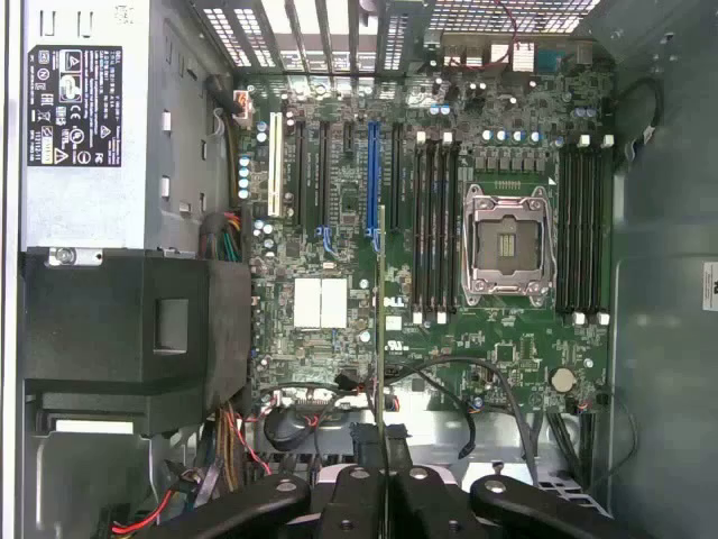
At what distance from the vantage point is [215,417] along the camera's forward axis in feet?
1.15

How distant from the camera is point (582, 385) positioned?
377 mm

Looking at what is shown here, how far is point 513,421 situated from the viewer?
375 mm

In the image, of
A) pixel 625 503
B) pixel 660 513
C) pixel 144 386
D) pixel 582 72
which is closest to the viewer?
pixel 144 386

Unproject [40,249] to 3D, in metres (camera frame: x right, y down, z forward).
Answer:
(-0.172, -0.013, 0.236)

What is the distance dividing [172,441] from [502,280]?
0.28 metres

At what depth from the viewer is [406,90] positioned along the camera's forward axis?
389mm

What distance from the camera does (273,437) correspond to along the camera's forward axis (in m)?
0.37

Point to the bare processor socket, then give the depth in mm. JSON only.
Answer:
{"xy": [507, 245], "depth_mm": 382}

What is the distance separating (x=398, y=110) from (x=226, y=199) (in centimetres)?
17.2

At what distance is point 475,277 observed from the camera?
0.38 meters

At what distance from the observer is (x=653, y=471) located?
319 millimetres

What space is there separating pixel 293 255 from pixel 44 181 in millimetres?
188

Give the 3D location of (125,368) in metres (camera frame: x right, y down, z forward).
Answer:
(-0.125, 0.050, 0.235)

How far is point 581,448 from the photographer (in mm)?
377

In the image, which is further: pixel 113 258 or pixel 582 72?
pixel 582 72

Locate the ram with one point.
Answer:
[383,337]

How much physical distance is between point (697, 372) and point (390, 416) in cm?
22.0
